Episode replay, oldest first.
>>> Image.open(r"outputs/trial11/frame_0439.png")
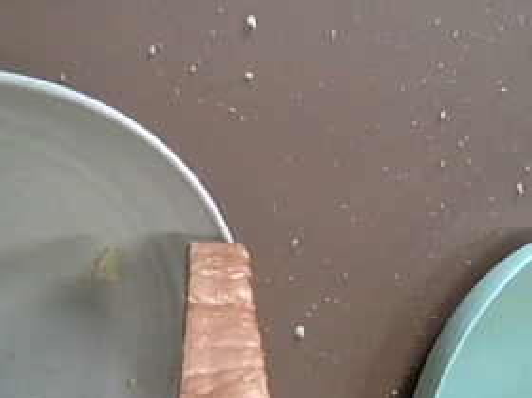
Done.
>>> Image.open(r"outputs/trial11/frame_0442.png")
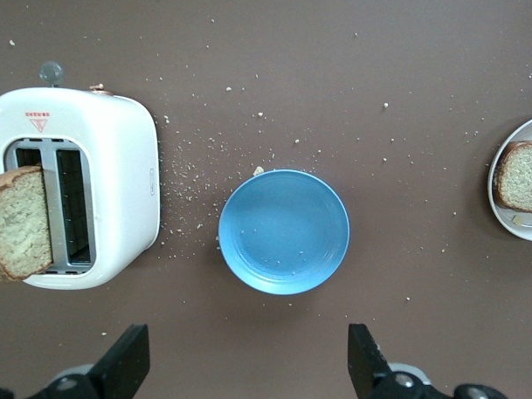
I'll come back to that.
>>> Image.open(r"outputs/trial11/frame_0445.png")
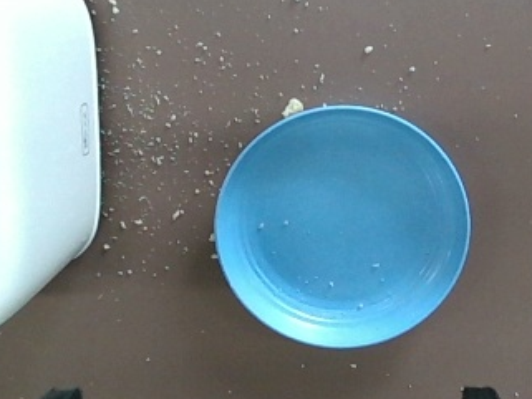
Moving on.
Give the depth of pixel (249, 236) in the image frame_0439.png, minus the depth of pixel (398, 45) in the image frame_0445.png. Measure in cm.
-18.8cm.
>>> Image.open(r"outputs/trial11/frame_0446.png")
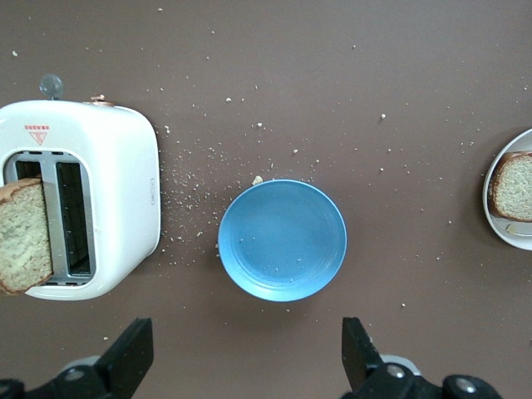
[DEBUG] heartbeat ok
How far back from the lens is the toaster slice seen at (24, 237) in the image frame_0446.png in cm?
32.2cm.
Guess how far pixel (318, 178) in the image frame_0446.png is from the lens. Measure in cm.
49.9cm.
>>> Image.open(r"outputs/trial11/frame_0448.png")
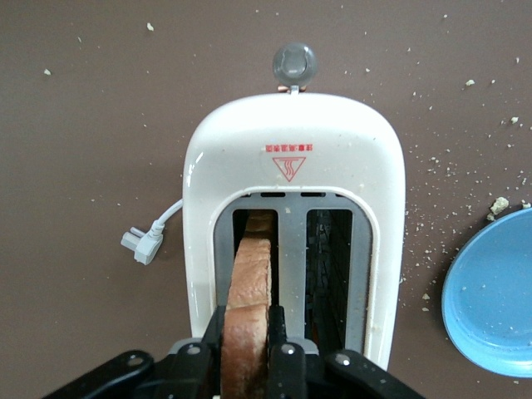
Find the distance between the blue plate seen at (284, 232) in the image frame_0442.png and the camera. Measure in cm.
53.0cm.
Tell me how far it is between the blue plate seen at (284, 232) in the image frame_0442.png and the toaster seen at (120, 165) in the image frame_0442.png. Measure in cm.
26.0cm.
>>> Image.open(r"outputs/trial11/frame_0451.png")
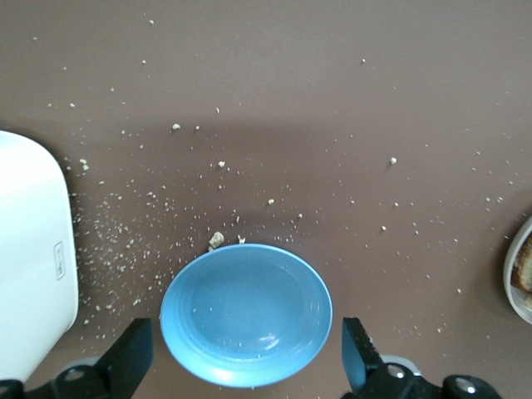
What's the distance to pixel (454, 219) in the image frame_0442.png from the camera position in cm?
53.1cm.
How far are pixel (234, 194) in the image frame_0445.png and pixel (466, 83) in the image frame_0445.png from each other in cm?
19.9cm.
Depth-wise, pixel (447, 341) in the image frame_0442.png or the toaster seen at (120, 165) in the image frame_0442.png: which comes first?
The toaster seen at (120, 165) in the image frame_0442.png.
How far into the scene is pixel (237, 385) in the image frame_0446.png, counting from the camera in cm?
58.2cm.
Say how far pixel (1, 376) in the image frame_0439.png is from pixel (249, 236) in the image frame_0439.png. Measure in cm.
10.7cm.
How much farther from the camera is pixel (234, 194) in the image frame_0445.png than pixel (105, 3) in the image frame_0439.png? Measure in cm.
26.8cm.
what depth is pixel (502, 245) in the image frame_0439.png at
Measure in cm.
40.4cm.
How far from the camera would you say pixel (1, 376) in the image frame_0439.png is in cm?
23.0cm.
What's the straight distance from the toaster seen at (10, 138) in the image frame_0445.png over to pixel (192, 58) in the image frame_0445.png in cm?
16.9cm.
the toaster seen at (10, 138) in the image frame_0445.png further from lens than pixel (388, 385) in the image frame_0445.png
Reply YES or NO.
NO.
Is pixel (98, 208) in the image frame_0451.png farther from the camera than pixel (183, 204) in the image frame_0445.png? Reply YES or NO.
NO.
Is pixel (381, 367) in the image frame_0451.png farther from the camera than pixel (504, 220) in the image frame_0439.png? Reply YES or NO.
NO.
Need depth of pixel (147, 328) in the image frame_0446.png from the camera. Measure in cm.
14.4cm.
